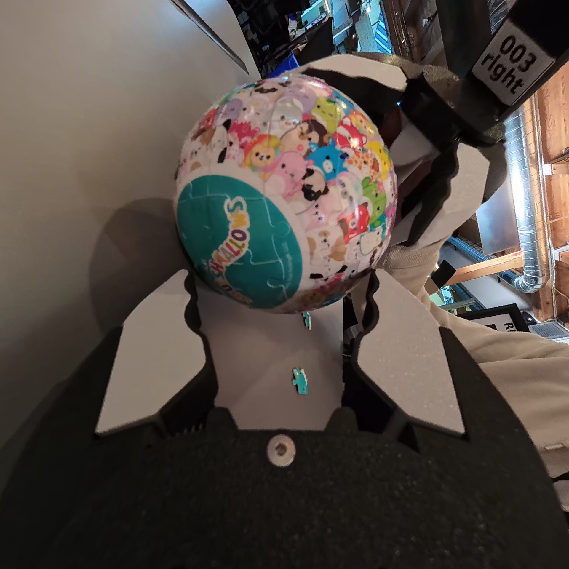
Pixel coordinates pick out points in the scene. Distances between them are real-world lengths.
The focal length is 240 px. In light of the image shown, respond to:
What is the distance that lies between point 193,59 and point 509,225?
16.463 ft

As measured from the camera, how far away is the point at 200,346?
7.7 cm

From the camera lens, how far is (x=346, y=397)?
0.254ft

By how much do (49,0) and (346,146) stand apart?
198 mm

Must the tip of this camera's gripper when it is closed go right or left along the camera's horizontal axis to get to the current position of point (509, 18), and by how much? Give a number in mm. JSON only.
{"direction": "right", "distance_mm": 134}

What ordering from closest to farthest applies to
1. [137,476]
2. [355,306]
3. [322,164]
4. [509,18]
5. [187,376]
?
[137,476]
[187,376]
[322,164]
[509,18]
[355,306]

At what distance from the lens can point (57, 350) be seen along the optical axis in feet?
0.31

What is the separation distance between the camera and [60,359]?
0.305ft

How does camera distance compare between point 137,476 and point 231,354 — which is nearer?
point 137,476

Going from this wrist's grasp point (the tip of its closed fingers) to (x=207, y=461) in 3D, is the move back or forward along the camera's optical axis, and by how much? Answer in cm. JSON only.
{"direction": "back", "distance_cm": 9.6}

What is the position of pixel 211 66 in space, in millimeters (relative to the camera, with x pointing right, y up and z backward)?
(-102, 304, -333)

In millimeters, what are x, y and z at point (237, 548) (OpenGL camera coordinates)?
(-7, -42, -38)

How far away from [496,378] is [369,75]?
1.431ft

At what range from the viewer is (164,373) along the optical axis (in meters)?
0.07

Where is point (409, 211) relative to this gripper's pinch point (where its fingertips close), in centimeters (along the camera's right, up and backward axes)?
(9.2, 4.3, -3.1)

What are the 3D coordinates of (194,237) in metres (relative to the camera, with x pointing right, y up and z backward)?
(-0.041, 0.021, -0.108)

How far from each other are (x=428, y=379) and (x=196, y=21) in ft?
1.66

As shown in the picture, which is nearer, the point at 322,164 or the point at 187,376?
the point at 187,376

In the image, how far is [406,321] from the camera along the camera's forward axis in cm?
8.7

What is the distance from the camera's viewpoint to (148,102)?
18.7 cm

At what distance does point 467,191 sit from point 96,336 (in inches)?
7.86

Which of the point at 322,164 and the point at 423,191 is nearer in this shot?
the point at 322,164

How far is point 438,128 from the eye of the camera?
0.16 m

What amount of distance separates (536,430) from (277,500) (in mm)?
458

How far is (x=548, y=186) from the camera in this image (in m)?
3.30

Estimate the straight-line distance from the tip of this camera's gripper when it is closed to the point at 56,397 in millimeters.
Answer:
112

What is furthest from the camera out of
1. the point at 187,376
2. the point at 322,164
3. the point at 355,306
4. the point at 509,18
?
the point at 355,306
